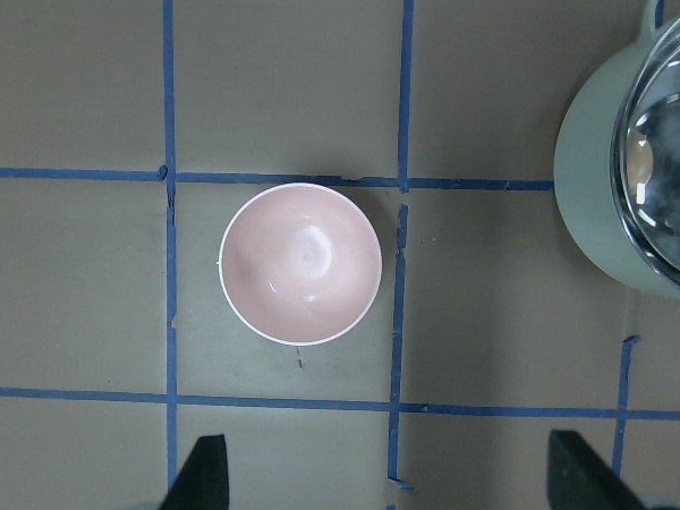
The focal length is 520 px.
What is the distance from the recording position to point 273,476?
0.57 m

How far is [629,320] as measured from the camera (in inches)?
21.27

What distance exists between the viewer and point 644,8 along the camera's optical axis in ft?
1.66

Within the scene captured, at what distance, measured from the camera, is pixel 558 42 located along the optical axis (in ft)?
1.68

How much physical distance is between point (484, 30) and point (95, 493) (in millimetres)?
644

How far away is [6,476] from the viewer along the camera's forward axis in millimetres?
586

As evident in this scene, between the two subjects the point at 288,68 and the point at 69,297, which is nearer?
the point at 288,68

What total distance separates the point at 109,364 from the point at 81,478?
0.451 feet

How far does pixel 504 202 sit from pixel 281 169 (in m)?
0.23

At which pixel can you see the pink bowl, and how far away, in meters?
(302,264), 0.538 meters

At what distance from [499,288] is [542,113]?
7.11 inches

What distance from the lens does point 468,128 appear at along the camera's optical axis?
0.53 m

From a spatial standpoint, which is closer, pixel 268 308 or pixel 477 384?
pixel 268 308

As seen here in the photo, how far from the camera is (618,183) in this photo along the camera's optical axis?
40.6 cm

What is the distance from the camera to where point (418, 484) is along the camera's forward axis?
0.57 meters

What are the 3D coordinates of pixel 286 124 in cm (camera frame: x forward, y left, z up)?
(53.2, 5.5, 13.3)

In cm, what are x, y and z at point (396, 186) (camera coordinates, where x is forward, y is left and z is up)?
(53.5, -5.7, 7.0)

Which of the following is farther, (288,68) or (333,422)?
(333,422)
